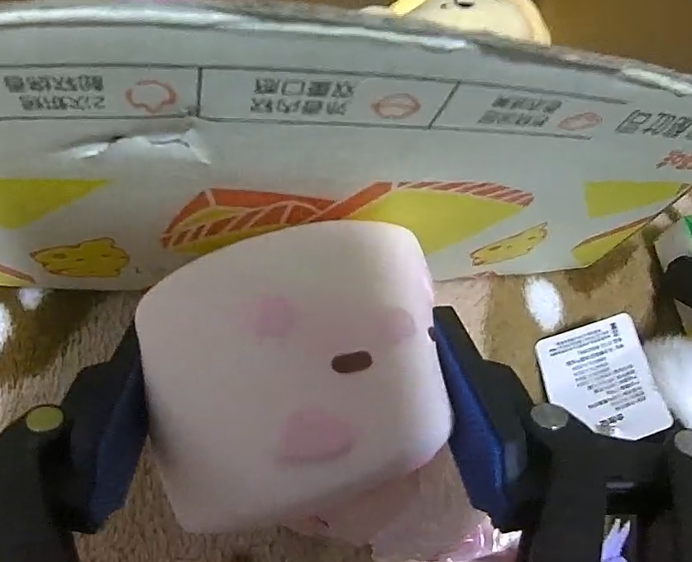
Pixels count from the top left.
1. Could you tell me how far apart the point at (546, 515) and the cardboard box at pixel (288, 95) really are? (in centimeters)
Around 7.3 centimeters.
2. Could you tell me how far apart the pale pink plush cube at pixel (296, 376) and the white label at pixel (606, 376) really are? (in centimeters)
Around 12.9 centimeters.
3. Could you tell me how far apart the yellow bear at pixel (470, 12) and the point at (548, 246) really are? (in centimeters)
Around 9.1 centimeters.
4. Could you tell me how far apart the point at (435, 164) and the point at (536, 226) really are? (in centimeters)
Around 6.0 centimeters.
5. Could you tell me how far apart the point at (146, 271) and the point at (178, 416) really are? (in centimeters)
Around 5.6 centimeters.
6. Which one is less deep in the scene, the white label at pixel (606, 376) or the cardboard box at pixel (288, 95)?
The cardboard box.
